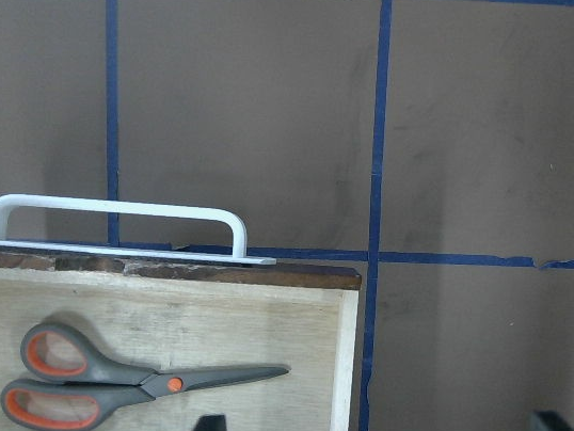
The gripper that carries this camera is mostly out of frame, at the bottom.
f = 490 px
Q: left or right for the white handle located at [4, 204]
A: Left.
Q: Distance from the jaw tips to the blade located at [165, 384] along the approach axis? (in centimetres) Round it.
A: 19 centimetres.
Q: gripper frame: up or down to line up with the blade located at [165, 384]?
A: Down.
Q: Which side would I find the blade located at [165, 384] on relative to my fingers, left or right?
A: Left.
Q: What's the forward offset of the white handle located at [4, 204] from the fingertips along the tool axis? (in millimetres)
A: 163 millimetres.
